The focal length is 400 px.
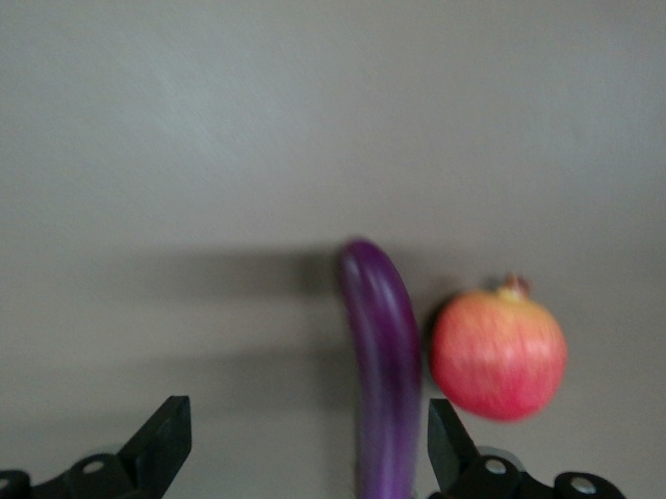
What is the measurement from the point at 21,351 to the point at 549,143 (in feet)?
1.177

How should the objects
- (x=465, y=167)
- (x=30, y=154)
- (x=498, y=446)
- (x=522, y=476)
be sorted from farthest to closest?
(x=498, y=446) > (x=465, y=167) > (x=30, y=154) > (x=522, y=476)

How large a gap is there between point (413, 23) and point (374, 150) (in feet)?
0.261

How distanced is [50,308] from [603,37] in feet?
1.275

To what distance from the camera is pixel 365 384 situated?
0.252 metres

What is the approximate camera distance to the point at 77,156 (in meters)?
0.222

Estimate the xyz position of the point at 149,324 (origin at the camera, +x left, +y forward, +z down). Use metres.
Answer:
(0.114, 0.245, 0.043)

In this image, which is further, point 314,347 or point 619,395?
point 619,395

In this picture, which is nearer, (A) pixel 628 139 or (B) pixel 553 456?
(A) pixel 628 139

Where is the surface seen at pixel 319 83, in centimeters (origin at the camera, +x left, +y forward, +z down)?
(1.0, 24.0, -10.2)

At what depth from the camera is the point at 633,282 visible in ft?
1.006

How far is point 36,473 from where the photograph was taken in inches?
9.77

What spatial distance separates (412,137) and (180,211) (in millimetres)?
150

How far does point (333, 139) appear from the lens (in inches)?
9.74

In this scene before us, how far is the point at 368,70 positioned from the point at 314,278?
0.133m

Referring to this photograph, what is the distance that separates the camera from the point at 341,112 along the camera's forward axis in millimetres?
246

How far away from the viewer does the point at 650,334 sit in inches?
12.53

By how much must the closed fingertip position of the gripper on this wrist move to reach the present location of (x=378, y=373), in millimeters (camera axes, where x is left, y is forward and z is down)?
(-36, 81, 11)

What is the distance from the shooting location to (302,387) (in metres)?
0.271

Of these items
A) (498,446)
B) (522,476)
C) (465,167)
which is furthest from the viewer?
(498,446)

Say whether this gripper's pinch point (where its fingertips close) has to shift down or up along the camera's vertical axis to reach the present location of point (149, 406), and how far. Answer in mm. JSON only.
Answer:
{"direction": "down", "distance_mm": 35}

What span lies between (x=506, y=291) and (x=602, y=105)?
15.5cm

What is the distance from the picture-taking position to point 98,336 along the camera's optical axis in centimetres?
24.1

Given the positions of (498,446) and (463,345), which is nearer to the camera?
(463,345)

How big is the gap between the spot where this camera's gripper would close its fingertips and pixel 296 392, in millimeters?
113

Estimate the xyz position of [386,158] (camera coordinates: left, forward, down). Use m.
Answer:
(-0.032, 0.256, -0.061)

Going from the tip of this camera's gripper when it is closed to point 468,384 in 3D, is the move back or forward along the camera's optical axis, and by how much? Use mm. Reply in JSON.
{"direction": "forward", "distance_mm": 59}
